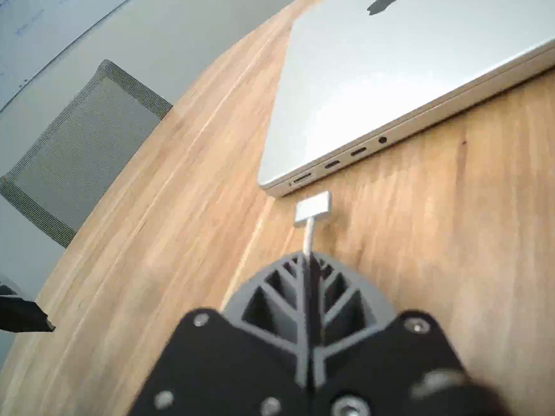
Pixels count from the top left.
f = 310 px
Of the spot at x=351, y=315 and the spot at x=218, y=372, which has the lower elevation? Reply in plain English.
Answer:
It's the spot at x=351, y=315.
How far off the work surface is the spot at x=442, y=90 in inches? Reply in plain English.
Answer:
Its height is 0.6 inches.
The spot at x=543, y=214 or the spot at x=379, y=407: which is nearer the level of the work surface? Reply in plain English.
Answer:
It's the spot at x=543, y=214.
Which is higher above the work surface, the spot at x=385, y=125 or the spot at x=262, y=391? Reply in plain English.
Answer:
It's the spot at x=262, y=391.
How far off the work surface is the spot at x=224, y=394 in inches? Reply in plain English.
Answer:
It's 2.1 inches up.
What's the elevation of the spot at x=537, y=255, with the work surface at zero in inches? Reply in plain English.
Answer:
Its height is 0.0 inches.
